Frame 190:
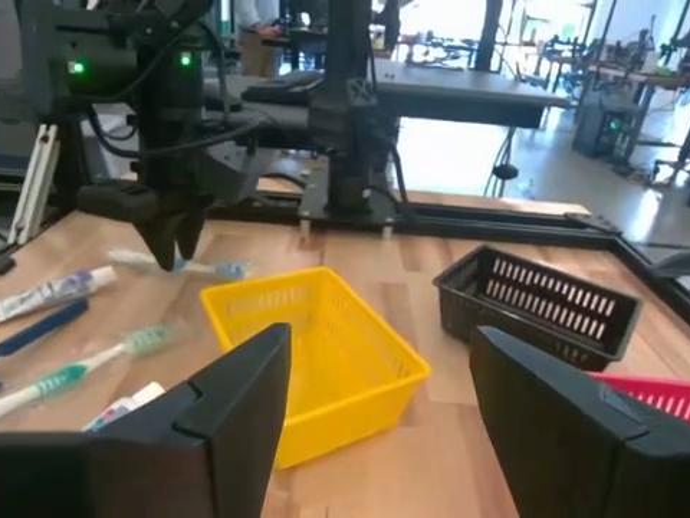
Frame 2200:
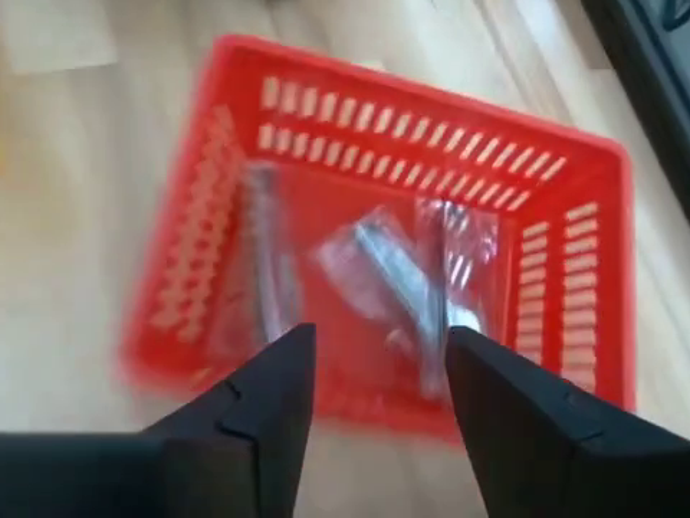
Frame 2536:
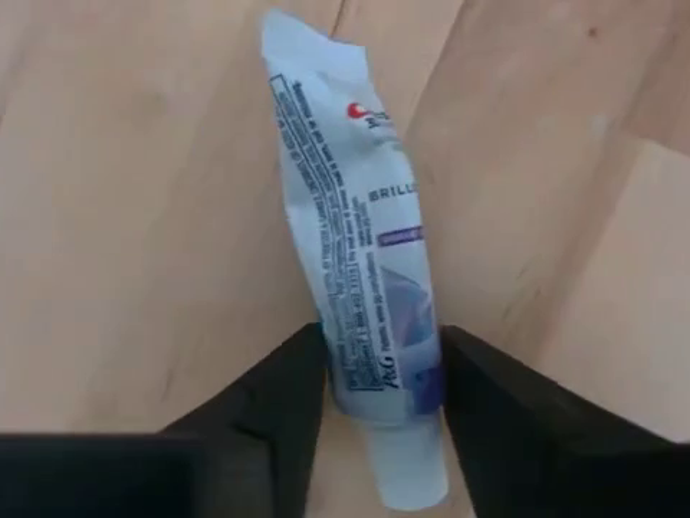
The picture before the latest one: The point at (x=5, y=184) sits 18 centimeters from the camera.
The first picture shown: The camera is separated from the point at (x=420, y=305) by 47 centimeters.
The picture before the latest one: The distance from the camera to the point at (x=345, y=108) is 17 centimeters.
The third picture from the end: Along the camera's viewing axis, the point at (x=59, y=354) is 37 centimeters out.
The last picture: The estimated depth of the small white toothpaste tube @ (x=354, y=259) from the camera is 9 centimeters.
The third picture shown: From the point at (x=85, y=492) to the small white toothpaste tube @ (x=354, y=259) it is 6 centimeters.
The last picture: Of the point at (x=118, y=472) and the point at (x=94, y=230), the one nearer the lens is the point at (x=118, y=472).
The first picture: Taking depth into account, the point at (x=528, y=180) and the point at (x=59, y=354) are 370 centimeters apart.
